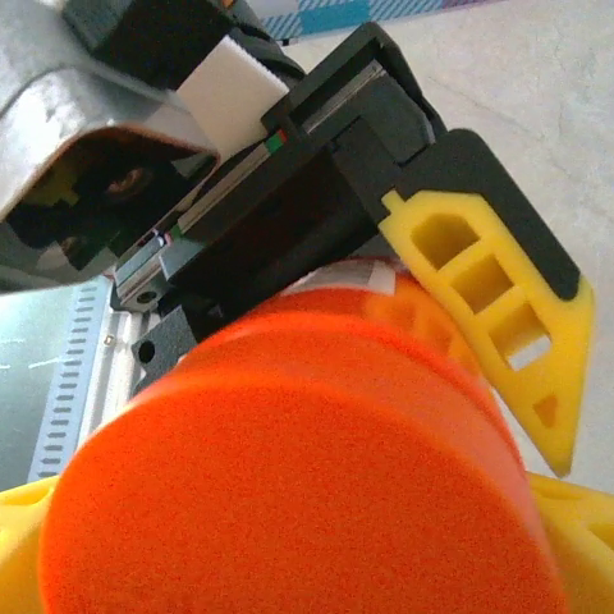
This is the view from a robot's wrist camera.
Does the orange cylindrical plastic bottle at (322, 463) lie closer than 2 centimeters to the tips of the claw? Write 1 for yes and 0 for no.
0
